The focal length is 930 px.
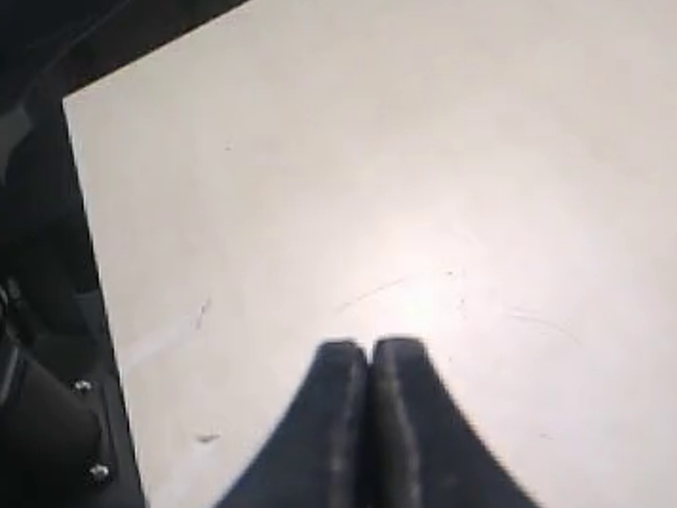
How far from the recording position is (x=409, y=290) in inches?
25.13

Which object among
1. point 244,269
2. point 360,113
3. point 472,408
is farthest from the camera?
point 360,113

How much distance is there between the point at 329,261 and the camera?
26.85 inches

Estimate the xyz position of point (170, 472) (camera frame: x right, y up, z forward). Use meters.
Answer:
(-0.106, -0.137, 0.618)

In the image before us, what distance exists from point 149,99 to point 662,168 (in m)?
0.502

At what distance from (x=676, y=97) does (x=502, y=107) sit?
0.129 m

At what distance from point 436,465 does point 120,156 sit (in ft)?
2.666

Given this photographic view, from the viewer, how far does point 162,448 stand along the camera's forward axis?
0.633 m

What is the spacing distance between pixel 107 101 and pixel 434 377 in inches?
34.64

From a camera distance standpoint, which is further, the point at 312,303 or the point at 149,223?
the point at 149,223

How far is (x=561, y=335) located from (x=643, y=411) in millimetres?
69

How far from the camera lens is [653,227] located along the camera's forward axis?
59.7cm

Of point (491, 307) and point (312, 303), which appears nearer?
point (491, 307)

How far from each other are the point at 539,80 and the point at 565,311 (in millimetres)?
221

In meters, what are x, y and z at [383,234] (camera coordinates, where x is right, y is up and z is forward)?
(0.032, 0.014, 0.680)

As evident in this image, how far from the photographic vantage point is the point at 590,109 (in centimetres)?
68.3

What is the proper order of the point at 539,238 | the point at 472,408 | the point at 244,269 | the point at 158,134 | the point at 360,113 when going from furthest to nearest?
the point at 158,134
the point at 360,113
the point at 244,269
the point at 539,238
the point at 472,408

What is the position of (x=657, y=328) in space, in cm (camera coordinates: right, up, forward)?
(18.7, -4.3, 55.3)

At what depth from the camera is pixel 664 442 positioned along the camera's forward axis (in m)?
0.509

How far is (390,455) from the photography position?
91 millimetres

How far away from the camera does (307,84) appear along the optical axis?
0.833 metres

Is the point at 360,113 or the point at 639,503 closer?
the point at 639,503

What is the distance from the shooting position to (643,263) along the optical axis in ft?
1.915
